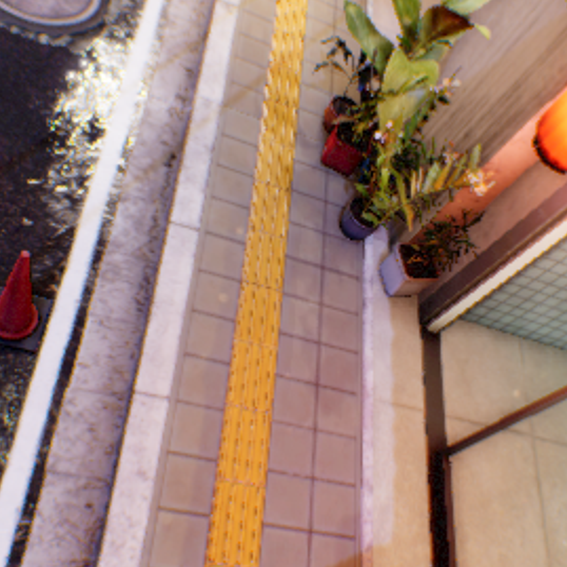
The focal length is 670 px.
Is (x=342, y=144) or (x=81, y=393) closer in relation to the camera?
(x=81, y=393)

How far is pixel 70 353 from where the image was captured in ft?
15.1

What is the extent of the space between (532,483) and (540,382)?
3.18ft

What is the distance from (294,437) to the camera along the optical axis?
4.69 m

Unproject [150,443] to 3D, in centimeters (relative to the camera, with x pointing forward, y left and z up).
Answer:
(429, 81, -100)

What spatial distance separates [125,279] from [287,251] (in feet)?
4.22

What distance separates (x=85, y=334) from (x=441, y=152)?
2.98m

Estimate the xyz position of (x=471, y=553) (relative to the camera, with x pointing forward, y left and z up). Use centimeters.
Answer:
(478, -136, -193)

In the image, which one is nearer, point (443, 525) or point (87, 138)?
point (443, 525)

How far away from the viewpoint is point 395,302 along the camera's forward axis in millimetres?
5644

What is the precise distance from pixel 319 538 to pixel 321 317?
1.64 meters

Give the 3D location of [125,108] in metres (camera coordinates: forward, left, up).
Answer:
(5.79, 1.31, 1.48)

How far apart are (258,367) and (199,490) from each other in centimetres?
95

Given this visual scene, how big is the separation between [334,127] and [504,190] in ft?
6.20

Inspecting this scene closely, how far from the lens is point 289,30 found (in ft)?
22.5

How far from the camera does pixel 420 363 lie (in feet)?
17.8

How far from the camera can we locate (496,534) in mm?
4939

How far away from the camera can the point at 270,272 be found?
17.3 ft

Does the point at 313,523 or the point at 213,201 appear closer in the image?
the point at 313,523

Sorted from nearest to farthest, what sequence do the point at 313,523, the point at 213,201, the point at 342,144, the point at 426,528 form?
the point at 313,523 < the point at 426,528 < the point at 213,201 < the point at 342,144

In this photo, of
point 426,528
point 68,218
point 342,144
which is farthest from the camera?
point 342,144

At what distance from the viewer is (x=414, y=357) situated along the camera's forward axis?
5443mm

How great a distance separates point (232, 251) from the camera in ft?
17.2
